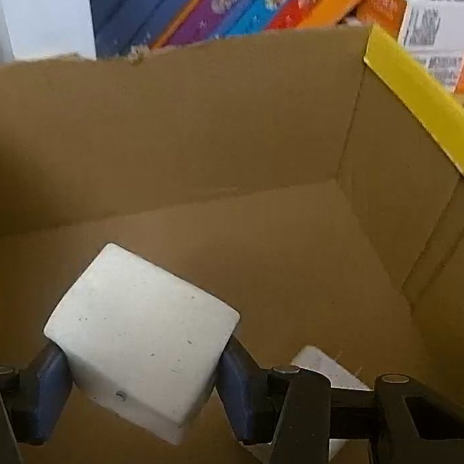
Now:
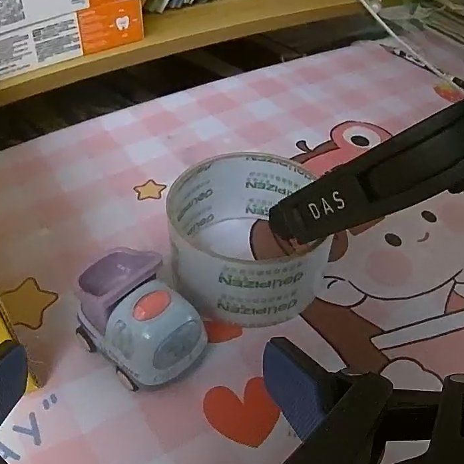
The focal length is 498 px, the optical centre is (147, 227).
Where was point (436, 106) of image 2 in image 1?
out of view
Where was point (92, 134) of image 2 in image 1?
hidden
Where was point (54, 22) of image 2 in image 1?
[449, 55]
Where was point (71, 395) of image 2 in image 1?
out of view
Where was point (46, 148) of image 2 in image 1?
hidden
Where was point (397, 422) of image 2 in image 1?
on the gripper
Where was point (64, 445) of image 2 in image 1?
out of view
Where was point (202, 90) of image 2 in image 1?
out of view
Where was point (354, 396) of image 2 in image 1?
on the gripper
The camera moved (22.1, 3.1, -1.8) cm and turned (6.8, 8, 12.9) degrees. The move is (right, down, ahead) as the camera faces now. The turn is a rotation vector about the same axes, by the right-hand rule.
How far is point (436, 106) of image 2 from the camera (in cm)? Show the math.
Match in image 1: out of view, so can't triangulate
Estimated depth ≈ 36.9 cm
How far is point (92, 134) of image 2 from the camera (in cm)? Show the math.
Match in image 1: hidden, so can't triangulate
Estimated depth ≈ 37.1 cm
